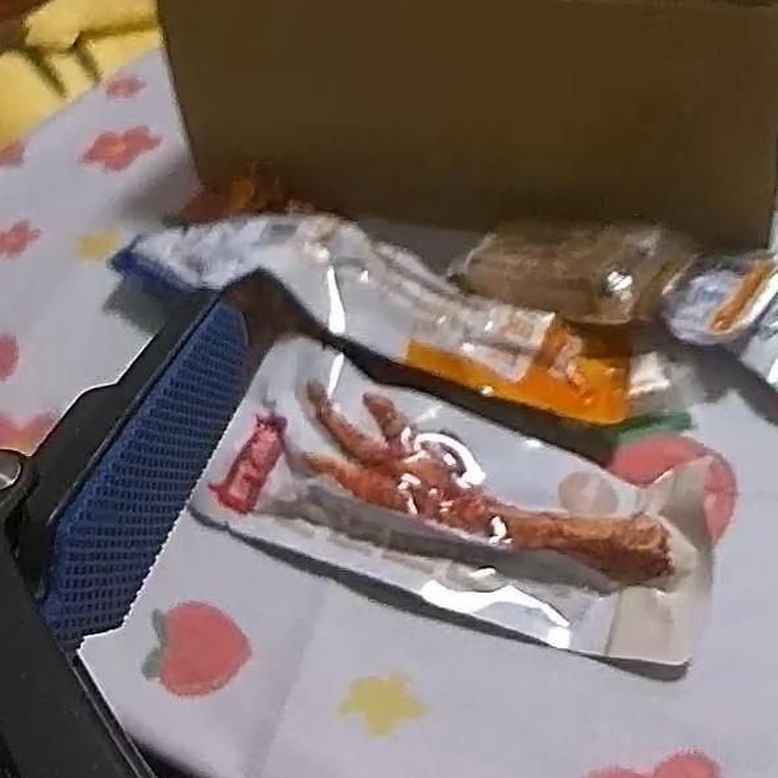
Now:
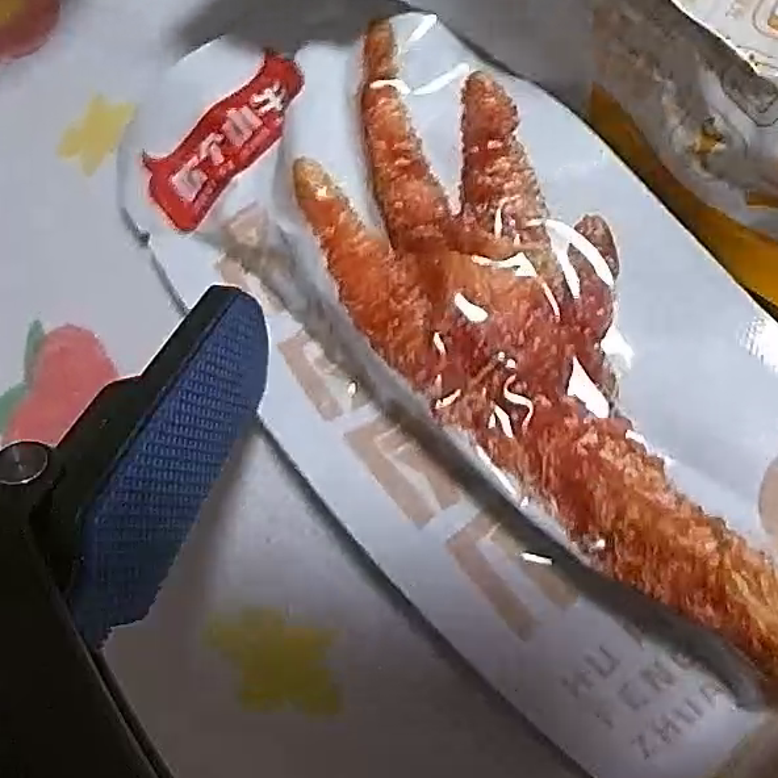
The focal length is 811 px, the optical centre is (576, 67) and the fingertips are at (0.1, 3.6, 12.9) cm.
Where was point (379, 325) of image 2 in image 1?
[377, 497]
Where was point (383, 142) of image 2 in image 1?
[340, 431]
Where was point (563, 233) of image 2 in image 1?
[434, 438]
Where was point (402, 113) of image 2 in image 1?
[342, 418]
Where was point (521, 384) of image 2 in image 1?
[446, 497]
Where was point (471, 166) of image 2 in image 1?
[383, 427]
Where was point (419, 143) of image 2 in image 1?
[356, 427]
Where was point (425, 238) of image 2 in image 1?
[380, 459]
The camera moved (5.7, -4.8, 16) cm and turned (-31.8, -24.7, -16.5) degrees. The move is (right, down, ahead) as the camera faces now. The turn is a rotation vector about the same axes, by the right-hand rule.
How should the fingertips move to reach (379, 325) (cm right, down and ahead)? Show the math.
Match in image 1: (377, 497)
Lens distortion: too large to triangulate
Depth ≈ 11.0 cm
Right of the camera ≈ -2.8 cm
Down from the camera ≈ 3.7 cm
From the fingertips = (right, down, depth) - fingertips = (-2.8, 3.7, 11.0) - (0.1, 3.6, 12.9) = (-2.9, 0.1, -1.9) cm
Is that point where the fingertips would close? maybe
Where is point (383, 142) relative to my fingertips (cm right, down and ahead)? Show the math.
Match in image 1: (340, 431)
Lens distortion: too large to triangulate
Depth ≈ 12.4 cm
Right of the camera = (x - centre x) × depth / focal length = (383 - 576) × 12.4 / 811 = -3.0 cm
Down from the camera = (y - centre y) × depth / focal length = (142 - 67) × 12.4 / 811 = 1.1 cm
From the fingertips = (right, down, depth) - fingertips = (-3.0, 1.1, 12.4) - (0.1, 3.6, 12.9) = (-3.1, -2.5, -0.5) cm
Is that point where the fingertips would close? no
